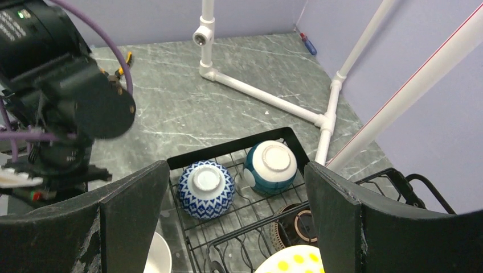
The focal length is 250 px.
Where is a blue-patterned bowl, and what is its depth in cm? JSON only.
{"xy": [205, 186], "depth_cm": 44.0}
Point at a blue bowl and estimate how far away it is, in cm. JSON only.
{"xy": [270, 161], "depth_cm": 48.3}
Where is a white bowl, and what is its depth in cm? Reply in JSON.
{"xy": [160, 260], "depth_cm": 40.4}
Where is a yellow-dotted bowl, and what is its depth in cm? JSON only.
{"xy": [297, 259], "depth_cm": 22.2}
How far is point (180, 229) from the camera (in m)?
0.468
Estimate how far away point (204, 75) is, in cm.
68.3
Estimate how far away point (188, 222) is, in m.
0.476
